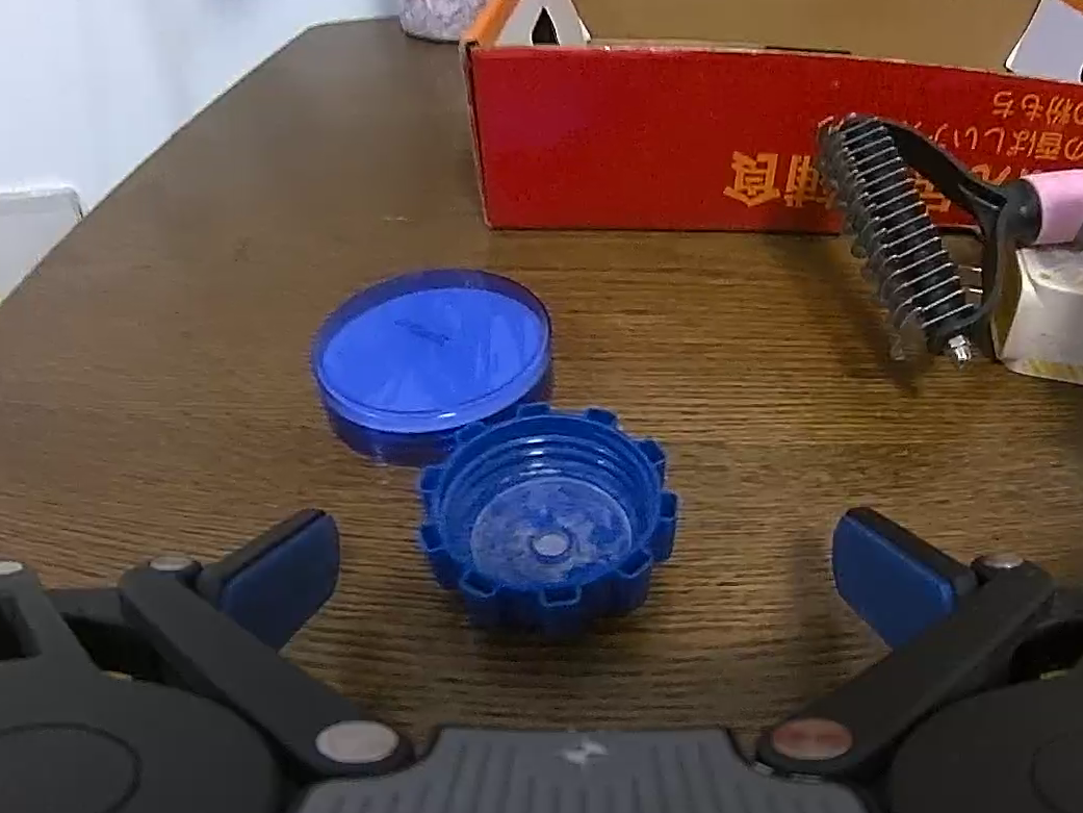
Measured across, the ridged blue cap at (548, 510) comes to 5.1 cm.
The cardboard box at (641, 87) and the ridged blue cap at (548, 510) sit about 14.2 cm from each other.
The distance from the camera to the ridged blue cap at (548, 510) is 16.7 cm.
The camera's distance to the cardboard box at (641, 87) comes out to 24.3 cm.
